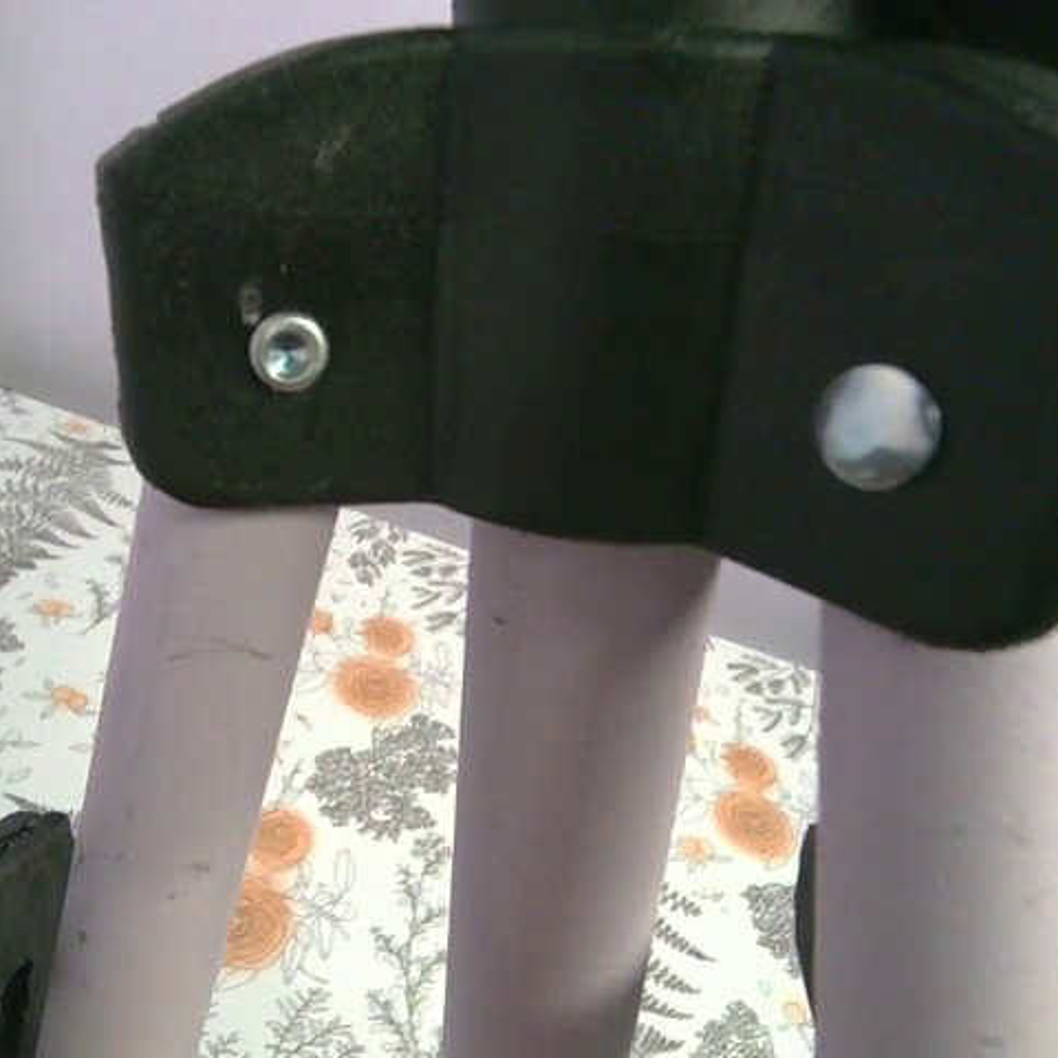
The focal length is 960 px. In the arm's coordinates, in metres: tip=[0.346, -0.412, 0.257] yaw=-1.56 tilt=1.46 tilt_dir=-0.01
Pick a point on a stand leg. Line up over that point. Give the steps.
Stand leg: pixel (223, 567)
Where the gripper would land: below the picture
Gap right in the picture: about -0.024 m
Gap up in the picture: about -0.009 m, ignoring height (the point only appears above the landing spot because of the viewpoint)
Picture right, in the arm's axes = (cos(yaw), sin(yaw)) = (cos(-1.56), sin(-1.56)) = (0.011, -1.000)
Picture up, in the arm's axes = (-sin(yaw), cos(yaw)) = (1.000, 0.011)
Move = gap right * picture right + gap up * picture up = -0.024 * (0.011, -1.000) + (-0.009) * (1.000, 0.011) = (-0.009, 0.024) m
Target = tip + move = (0.346, -0.412) + (-0.009, 0.024) = (0.337, -0.388) m
Distance to move = sqrt((-0.009)^2 + 0.024^2) = 0.026 m
Already lined up (within 0.02 m)? 0.026 >= 0.02, so no
